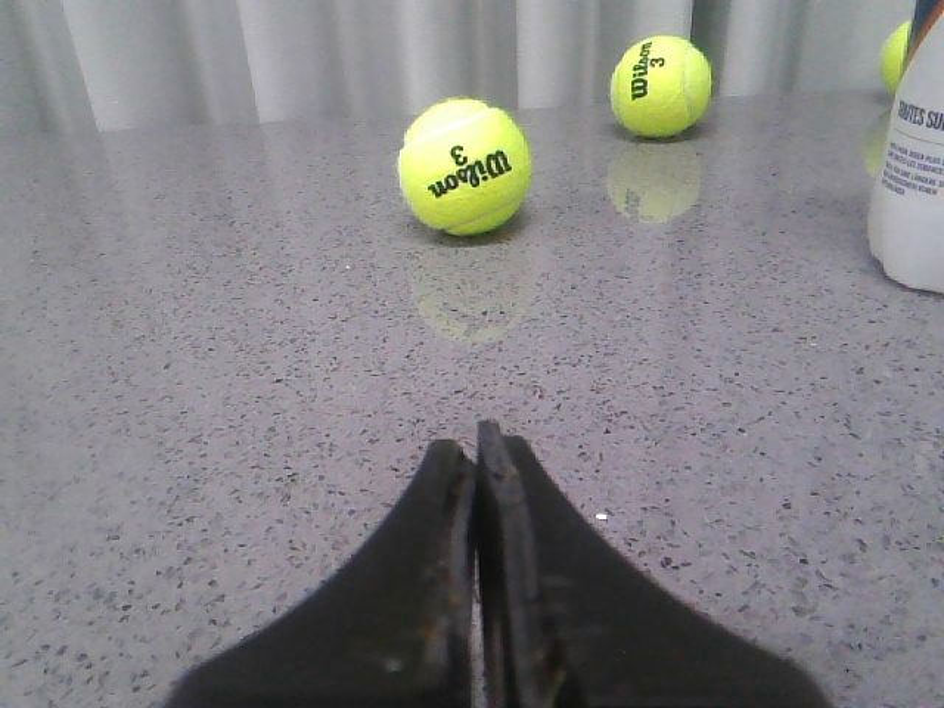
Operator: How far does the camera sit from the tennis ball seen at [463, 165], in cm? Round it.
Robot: About 34 cm from the camera.
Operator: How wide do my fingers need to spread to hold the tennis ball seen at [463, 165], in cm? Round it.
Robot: Approximately 7 cm.
